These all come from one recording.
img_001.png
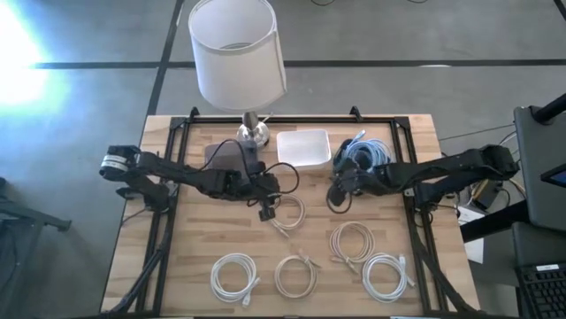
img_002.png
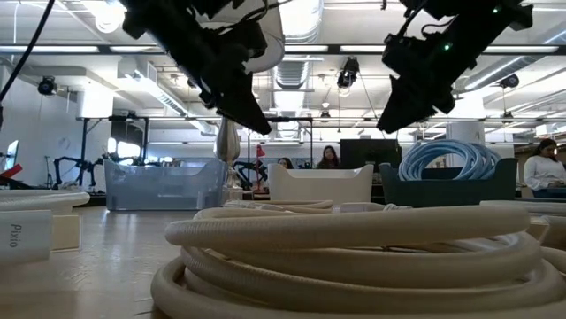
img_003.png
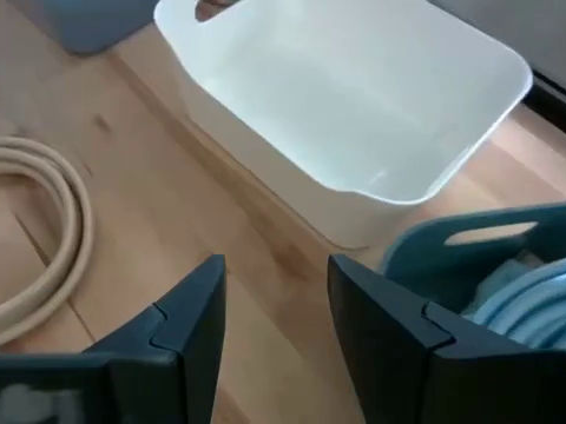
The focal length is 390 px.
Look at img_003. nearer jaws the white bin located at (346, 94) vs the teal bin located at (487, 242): The teal bin
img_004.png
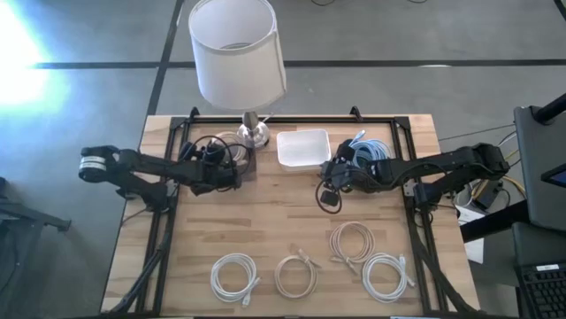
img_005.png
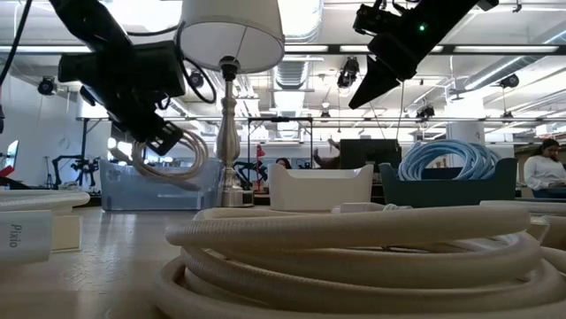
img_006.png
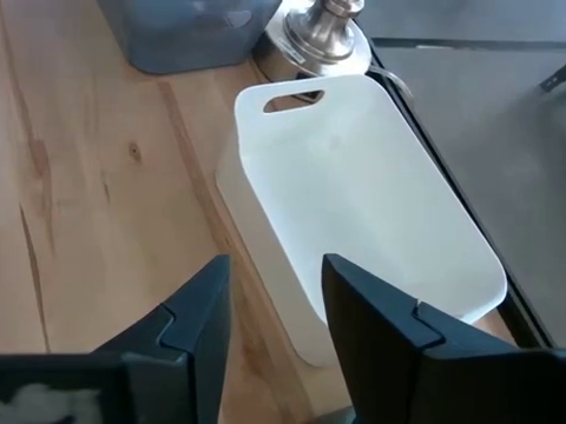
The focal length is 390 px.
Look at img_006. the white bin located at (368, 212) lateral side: Right
